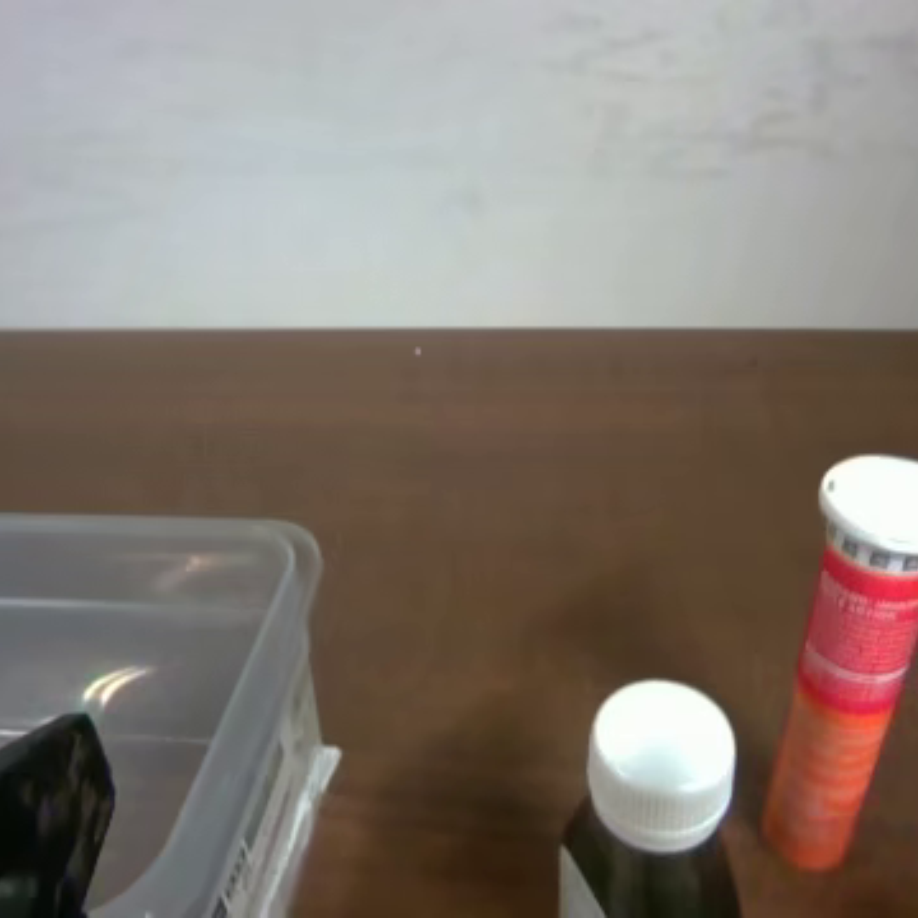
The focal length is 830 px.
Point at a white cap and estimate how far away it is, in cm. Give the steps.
Location: (661, 735)
Opposite edges: (660, 682), (660, 852)
Size in pixels = 852 − 682 = 170 px
True size ≈ 3.3 cm
Distance from the camera = focal length × true size / size in pixels = 830 × 3.3 / 170 = 16.1 cm
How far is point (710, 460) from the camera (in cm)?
46.2
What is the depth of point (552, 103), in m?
0.553
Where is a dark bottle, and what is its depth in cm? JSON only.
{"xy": [641, 855], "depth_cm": 16.4}
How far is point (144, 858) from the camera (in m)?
0.268
